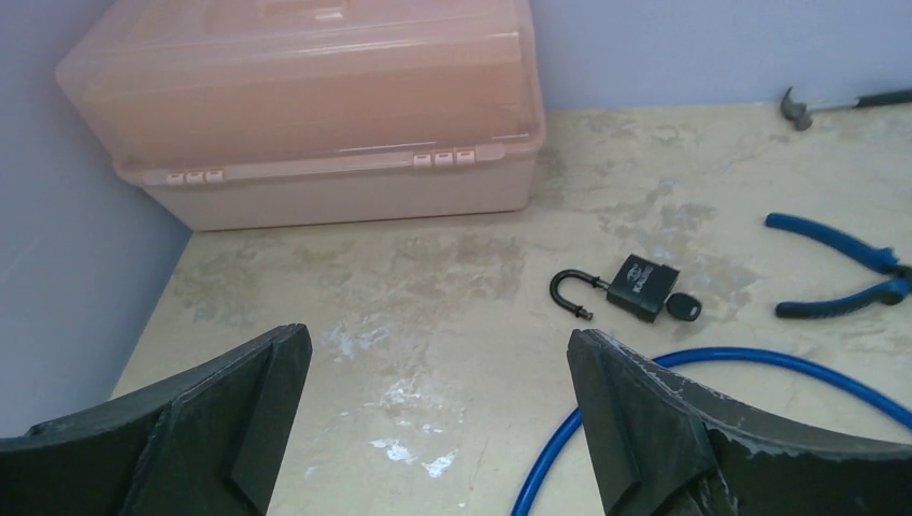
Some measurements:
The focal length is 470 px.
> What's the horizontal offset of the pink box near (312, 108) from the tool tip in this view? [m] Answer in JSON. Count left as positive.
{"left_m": 0.122}
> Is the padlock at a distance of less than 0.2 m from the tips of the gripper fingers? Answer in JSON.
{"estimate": false}
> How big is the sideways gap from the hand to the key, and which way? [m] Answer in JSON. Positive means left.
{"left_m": -0.207}
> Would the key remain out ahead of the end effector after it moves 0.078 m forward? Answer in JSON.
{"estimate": true}
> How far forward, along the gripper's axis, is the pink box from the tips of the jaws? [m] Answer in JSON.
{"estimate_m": 0.282}
